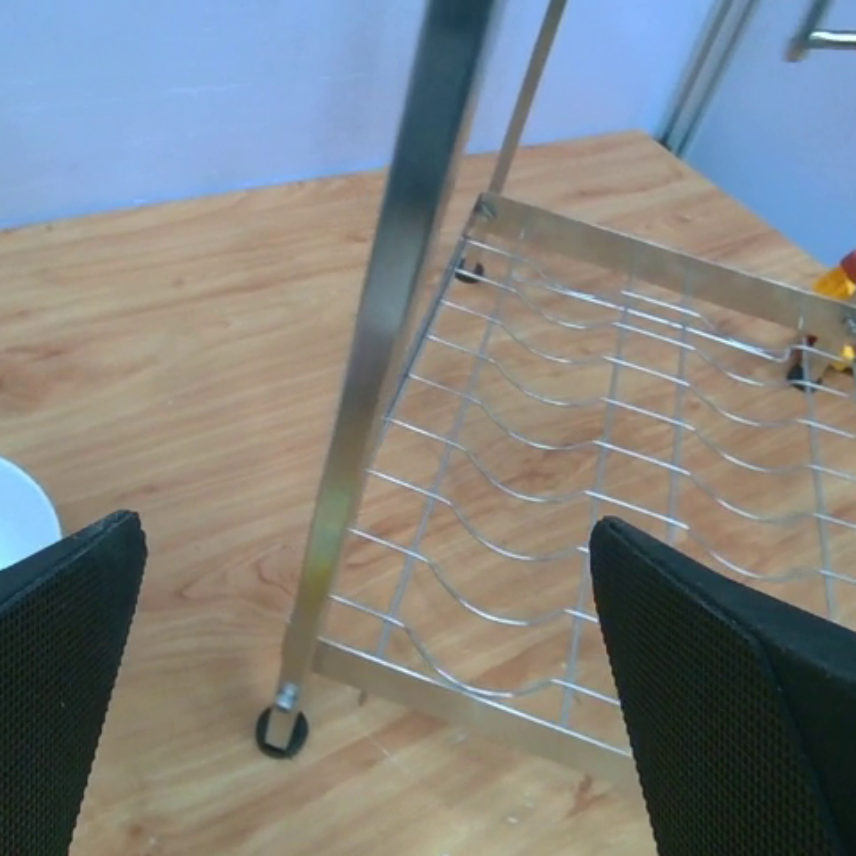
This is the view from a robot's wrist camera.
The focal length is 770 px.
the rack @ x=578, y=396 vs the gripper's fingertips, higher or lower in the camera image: higher
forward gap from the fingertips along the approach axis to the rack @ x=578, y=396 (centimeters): 28
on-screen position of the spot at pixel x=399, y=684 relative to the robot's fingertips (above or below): below
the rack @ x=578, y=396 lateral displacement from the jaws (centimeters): right by 14
